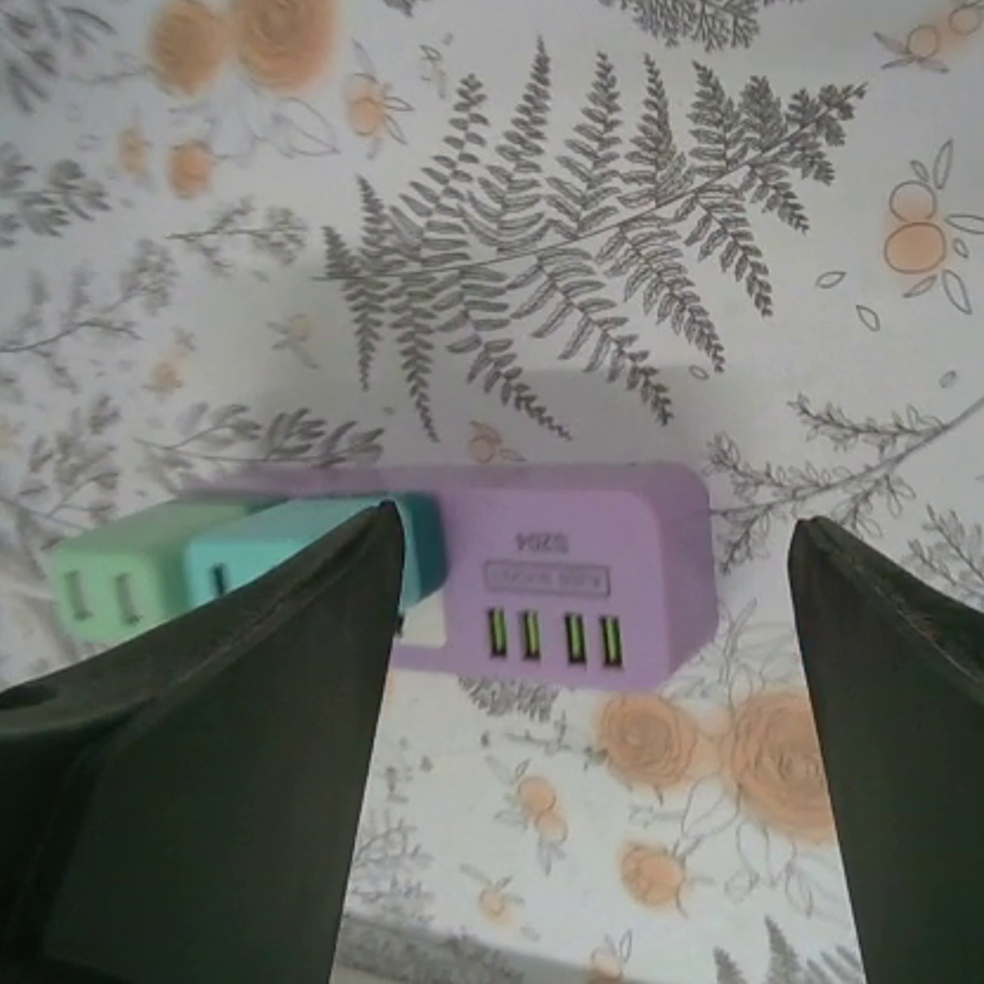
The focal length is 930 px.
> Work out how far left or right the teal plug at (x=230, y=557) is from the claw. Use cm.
left 8.0
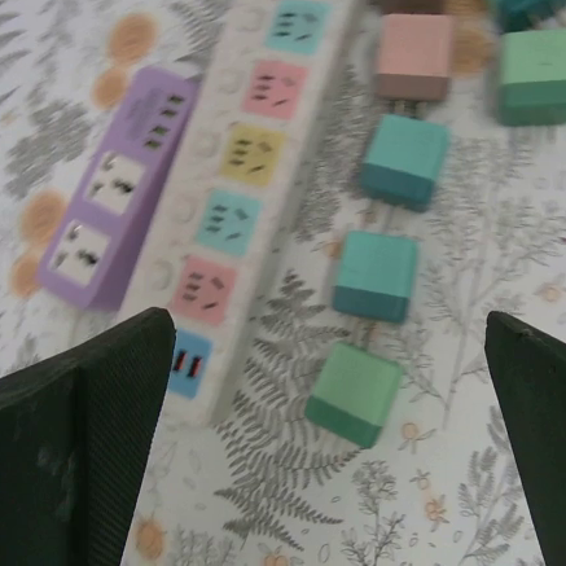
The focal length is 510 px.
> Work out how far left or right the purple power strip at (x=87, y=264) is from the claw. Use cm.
left 14.9
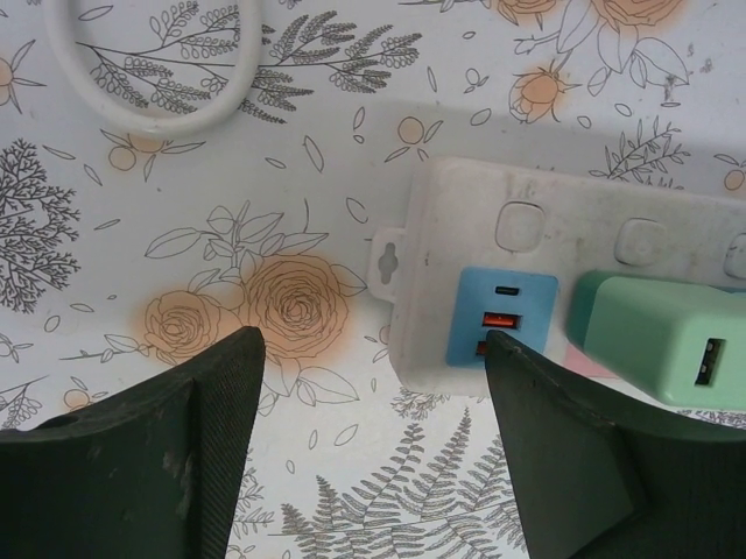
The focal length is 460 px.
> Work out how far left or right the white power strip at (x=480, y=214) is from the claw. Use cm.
right 3.3
